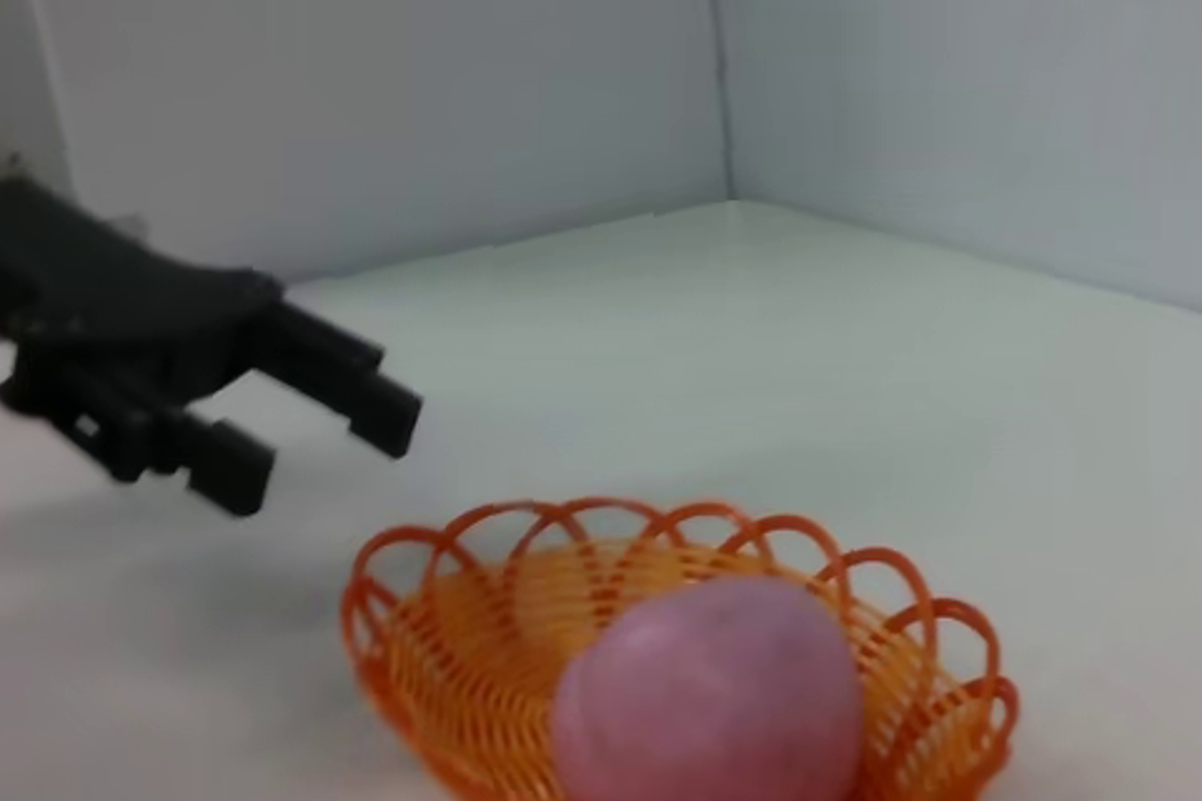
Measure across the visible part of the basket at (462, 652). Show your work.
True size ≈ 13.4 cm
Edge pixels: (361, 684), (1010, 684)
Size in the image = 1010 - 361 = 649 px
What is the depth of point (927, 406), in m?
0.578
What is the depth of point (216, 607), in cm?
45.9
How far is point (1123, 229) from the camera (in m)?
0.697
